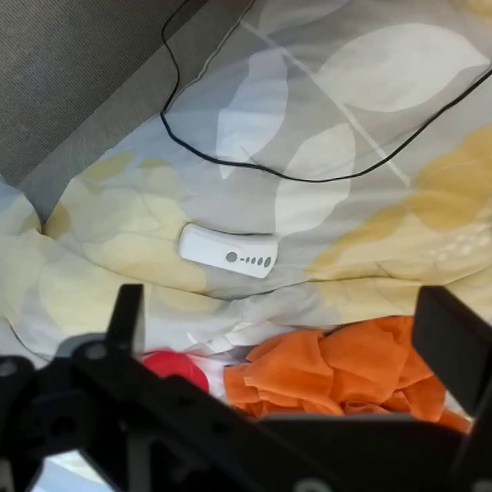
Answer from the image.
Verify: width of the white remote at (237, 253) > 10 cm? No
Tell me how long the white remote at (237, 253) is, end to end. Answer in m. About 0.132 m
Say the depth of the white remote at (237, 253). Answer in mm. About 661 mm
